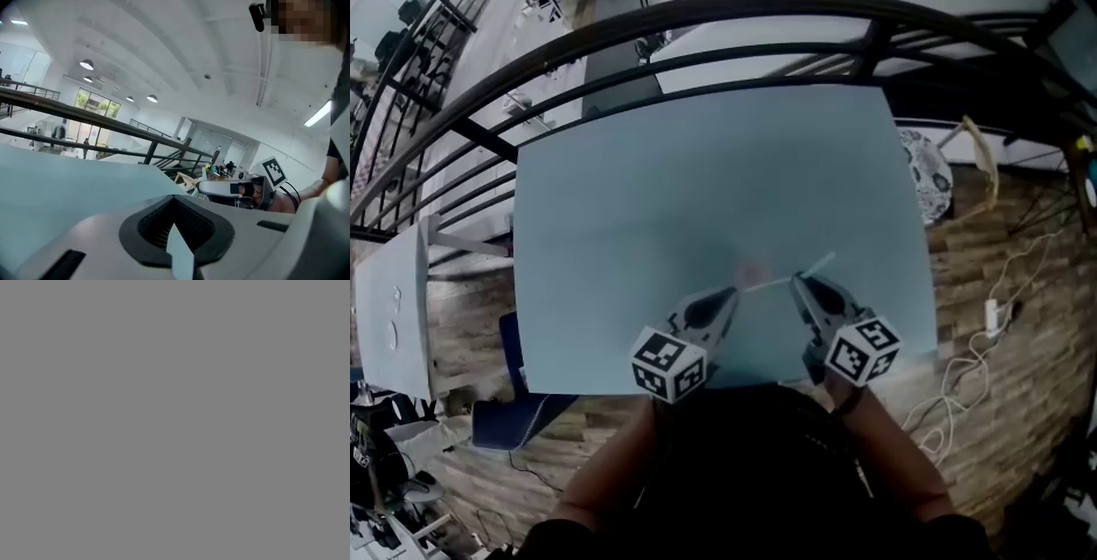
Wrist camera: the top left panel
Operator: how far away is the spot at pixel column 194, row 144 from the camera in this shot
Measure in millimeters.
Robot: about 5609 millimeters
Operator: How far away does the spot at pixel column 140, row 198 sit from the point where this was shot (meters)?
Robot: about 0.423 meters
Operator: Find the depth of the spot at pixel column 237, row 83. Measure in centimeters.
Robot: about 276.9 centimeters
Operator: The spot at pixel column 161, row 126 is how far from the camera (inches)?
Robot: about 216.9 inches
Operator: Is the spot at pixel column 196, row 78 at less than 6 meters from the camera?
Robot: yes
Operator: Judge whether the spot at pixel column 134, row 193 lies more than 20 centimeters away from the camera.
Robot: yes
